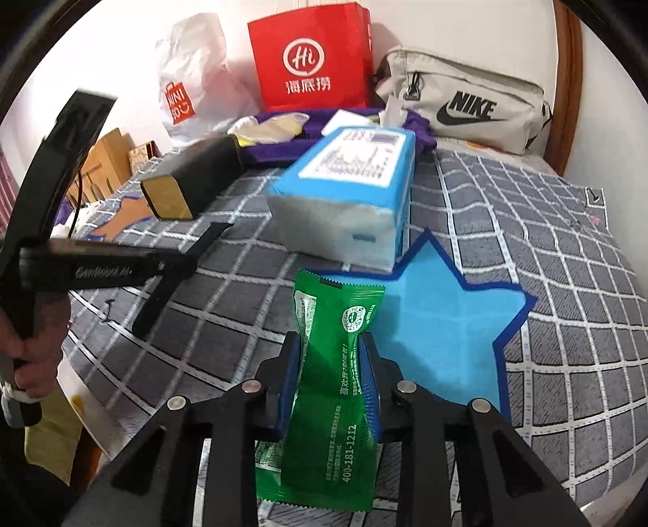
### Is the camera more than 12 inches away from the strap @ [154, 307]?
No

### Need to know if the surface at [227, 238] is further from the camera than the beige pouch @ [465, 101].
No

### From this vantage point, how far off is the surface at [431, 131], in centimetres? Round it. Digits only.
38

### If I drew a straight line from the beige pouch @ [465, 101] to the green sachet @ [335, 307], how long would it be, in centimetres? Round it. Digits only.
44

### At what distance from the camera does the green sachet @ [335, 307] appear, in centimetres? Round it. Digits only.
13

